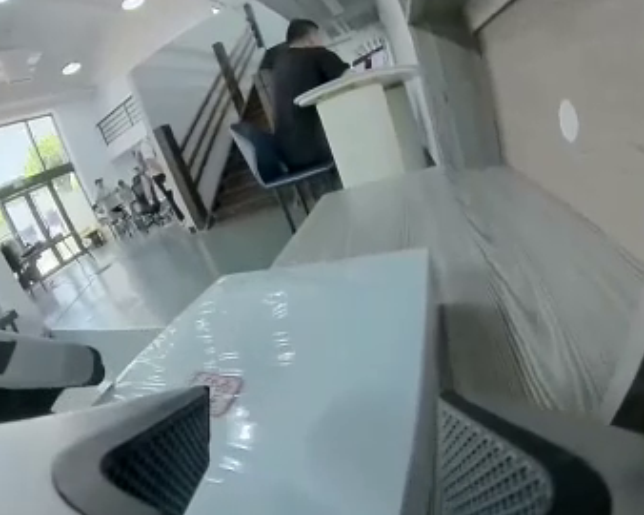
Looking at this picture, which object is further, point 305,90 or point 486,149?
point 305,90

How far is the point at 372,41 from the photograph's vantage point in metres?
4.533

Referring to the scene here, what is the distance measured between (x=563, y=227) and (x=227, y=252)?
7.615 ft

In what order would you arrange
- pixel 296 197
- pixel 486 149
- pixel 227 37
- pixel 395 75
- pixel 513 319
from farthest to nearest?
pixel 227 37 → pixel 296 197 → pixel 395 75 → pixel 486 149 → pixel 513 319

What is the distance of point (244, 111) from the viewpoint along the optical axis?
438.2 centimetres

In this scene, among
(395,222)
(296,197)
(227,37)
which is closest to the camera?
(395,222)

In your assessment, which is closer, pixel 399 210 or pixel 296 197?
pixel 399 210

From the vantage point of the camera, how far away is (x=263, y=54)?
5.426 meters

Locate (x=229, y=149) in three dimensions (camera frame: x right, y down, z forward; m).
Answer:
(-1.343, -1.559, 3.931)

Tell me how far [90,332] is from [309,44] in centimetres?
242.4

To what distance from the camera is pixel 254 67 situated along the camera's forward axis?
501.5 cm

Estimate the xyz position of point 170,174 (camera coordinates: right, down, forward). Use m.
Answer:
(-1.700, -0.925, 2.955)

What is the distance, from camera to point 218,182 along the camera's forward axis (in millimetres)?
3592

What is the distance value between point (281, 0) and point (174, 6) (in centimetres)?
293.7

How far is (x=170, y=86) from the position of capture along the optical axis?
3.070m

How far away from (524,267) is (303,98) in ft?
3.426

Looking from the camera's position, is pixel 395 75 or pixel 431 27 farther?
pixel 395 75

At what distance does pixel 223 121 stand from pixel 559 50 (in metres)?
4.455

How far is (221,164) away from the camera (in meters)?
3.707

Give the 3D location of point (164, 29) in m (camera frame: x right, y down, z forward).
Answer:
(-3.078, -4.420, 4.325)

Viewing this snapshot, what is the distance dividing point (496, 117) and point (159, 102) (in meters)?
3.621

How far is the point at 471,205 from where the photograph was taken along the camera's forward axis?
0.421 metres

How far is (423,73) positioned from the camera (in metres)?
0.520
